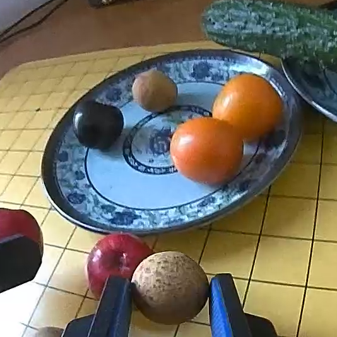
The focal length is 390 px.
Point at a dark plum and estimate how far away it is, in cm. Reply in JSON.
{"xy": [99, 124], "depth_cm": 21.3}
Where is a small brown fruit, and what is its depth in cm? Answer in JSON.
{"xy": [154, 91], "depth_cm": 22.2}
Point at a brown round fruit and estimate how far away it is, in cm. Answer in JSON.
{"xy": [169, 286], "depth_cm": 11.4}
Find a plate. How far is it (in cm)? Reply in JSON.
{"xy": [108, 198], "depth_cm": 20.0}
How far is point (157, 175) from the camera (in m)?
0.201
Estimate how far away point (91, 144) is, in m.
0.219
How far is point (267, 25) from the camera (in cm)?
19.5
